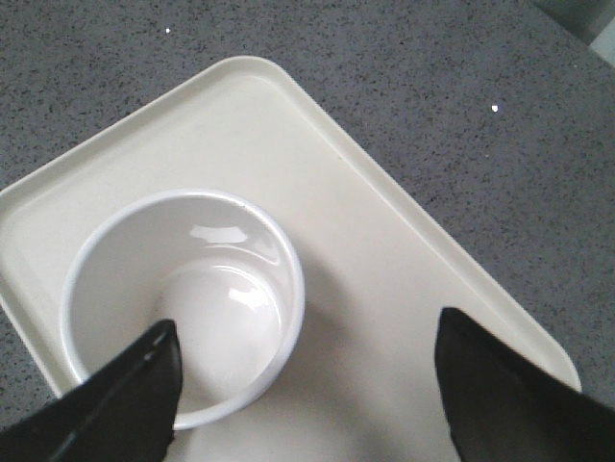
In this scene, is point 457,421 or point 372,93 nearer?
point 457,421

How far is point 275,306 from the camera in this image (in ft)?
0.90

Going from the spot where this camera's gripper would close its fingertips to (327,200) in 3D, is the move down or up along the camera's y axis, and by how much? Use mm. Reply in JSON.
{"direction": "up", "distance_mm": 44}

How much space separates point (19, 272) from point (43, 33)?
18.1cm

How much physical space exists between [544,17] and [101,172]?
0.35m

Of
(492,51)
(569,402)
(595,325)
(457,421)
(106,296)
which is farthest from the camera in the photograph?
(492,51)

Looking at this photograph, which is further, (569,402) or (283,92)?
(283,92)

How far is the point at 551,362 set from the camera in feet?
0.87

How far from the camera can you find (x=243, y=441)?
0.25m

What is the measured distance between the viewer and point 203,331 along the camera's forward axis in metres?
0.27

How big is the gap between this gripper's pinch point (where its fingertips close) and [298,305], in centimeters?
7.7

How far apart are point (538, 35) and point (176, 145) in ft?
0.94

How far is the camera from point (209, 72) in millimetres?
324

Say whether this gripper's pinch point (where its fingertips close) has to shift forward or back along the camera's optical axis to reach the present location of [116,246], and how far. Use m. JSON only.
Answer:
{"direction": "forward", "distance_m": 0.094}

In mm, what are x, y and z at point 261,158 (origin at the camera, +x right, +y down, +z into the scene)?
(-28, -41, 313)

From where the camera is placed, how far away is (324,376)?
0.857 feet

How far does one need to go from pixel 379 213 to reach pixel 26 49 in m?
0.27

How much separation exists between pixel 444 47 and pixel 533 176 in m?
0.12

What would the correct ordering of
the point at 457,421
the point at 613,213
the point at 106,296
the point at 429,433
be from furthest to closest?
1. the point at 613,213
2. the point at 429,433
3. the point at 106,296
4. the point at 457,421

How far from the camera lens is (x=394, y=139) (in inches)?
12.80

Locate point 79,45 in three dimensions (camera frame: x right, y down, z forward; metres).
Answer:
(-0.162, -0.125, 0.343)

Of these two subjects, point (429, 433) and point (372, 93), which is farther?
point (372, 93)

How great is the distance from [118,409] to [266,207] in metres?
0.22

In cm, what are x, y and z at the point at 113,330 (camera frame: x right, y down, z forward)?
(-9.0, 5.2, 22.4)

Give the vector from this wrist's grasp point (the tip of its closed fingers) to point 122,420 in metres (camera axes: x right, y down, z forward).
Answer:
(-0.033, 0.002, -0.037)

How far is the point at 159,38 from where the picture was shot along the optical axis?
0.35 metres

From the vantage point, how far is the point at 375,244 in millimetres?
292
